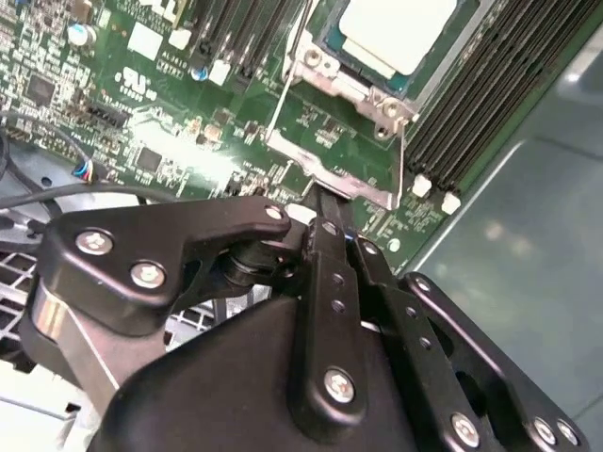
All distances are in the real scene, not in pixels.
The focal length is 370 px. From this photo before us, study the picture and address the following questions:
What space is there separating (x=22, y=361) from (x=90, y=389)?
0.452ft

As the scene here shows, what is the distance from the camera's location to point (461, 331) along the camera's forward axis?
0.10 meters

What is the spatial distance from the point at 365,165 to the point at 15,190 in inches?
8.01

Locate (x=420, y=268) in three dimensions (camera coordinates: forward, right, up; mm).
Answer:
(229, 74, -28)

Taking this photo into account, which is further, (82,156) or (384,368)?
(82,156)

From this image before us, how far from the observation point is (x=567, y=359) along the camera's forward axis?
130 millimetres

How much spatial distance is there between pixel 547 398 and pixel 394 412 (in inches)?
1.87

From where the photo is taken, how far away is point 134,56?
0.587ft

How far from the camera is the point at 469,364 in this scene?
0.10 m

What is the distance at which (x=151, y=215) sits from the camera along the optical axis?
86mm

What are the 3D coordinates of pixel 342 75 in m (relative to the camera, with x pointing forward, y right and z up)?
(0.182, 0.021, 0.073)

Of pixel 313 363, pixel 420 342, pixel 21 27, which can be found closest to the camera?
pixel 313 363

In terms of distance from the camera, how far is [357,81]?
18.4 centimetres

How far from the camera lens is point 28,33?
0.565 feet

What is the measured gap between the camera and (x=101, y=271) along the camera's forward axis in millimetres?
64

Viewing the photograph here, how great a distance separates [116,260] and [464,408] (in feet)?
0.23

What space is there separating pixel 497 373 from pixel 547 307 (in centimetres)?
7.1

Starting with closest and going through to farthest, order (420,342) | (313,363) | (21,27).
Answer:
(313,363), (420,342), (21,27)

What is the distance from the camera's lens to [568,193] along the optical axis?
160 millimetres

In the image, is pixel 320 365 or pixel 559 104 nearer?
pixel 320 365

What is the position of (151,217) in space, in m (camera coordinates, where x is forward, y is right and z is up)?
(0.085, -0.034, 0.002)

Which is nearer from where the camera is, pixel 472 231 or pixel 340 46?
pixel 340 46

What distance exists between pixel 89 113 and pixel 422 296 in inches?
6.97
